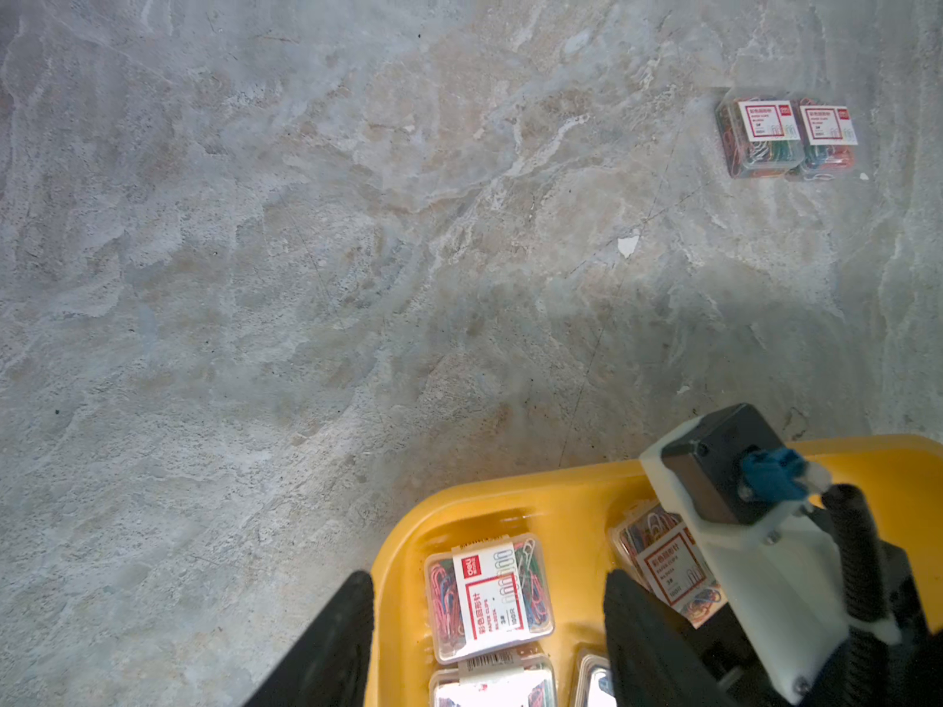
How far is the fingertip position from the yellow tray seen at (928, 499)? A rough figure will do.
31 cm
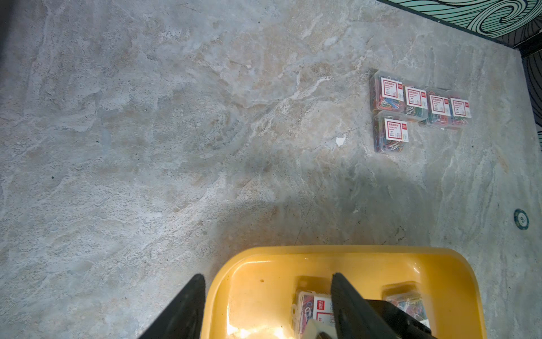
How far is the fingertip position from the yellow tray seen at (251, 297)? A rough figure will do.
18 cm
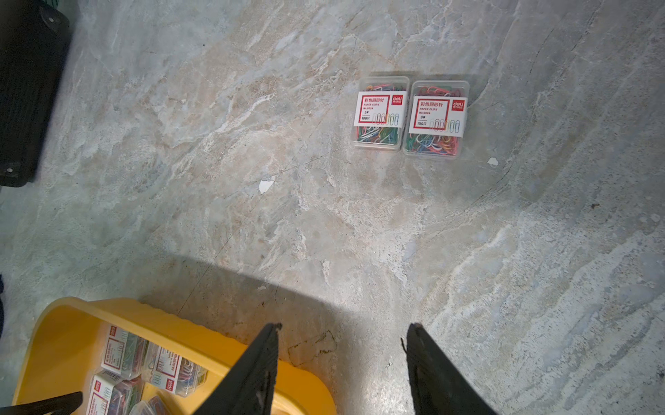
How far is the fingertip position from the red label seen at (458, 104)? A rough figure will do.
21 cm
